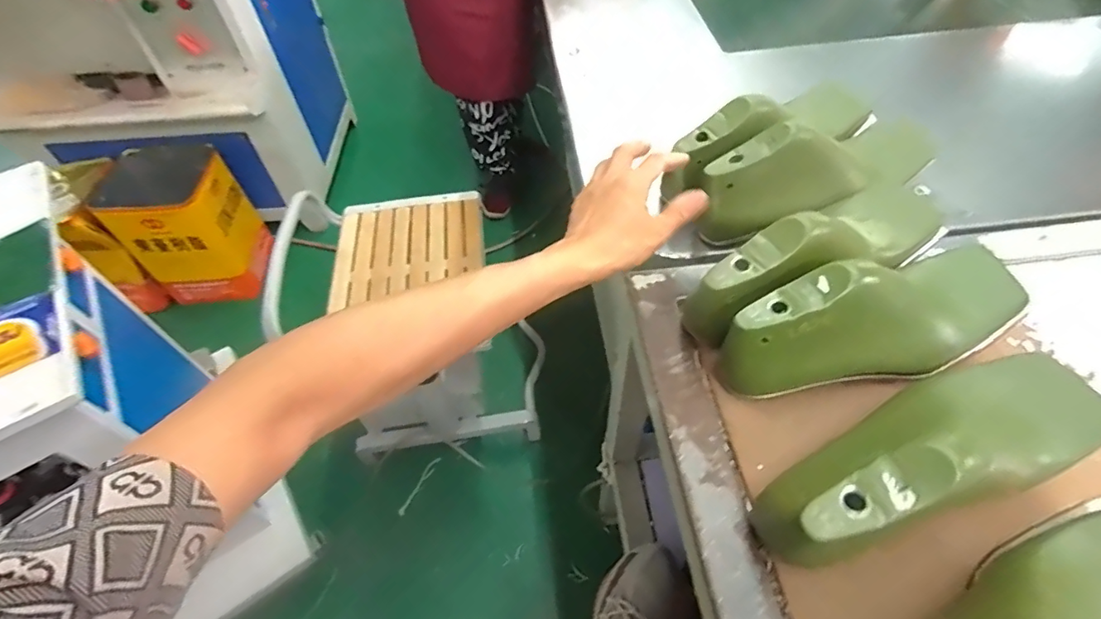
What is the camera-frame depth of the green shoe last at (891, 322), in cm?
37.4
